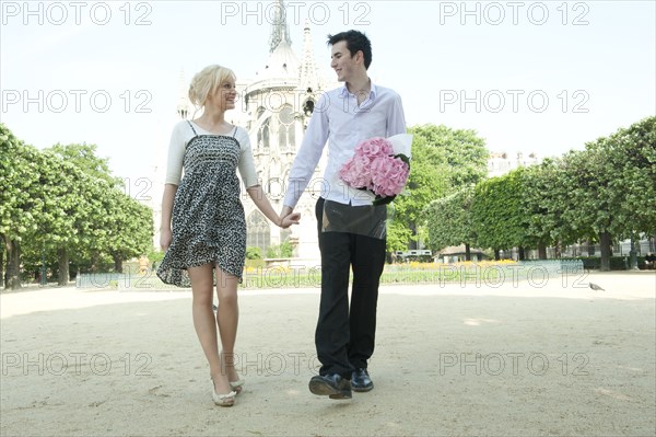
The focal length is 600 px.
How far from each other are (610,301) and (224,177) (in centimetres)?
1150

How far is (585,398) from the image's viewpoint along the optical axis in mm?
4266

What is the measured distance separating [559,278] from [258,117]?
59255 millimetres

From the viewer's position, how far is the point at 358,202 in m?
4.39

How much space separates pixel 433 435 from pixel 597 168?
108 ft

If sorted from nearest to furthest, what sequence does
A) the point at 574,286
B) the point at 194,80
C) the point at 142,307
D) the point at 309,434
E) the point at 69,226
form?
the point at 309,434 < the point at 194,80 < the point at 142,307 < the point at 574,286 < the point at 69,226

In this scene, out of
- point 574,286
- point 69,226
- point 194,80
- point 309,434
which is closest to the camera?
point 309,434

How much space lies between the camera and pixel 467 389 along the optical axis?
4.61m

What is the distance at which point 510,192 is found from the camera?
40.7 m

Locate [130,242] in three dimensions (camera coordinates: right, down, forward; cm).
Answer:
(-1618, 197, 4878)

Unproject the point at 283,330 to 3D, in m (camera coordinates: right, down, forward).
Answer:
(-0.69, 1.75, 9.31)

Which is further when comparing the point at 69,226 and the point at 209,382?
the point at 69,226

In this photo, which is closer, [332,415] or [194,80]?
[332,415]

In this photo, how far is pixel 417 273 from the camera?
24.4 m

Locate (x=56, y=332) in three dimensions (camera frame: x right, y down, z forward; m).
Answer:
(-4.56, 1.91, 9.98)

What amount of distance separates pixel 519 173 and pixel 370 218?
38.1 meters

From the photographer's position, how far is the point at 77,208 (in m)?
34.2

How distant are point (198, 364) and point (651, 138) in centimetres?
2949

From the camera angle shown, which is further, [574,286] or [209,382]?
[574,286]

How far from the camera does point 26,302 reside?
19828 mm

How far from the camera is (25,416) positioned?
4172 mm

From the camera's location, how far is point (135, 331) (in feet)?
31.9

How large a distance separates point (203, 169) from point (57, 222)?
2974 centimetres
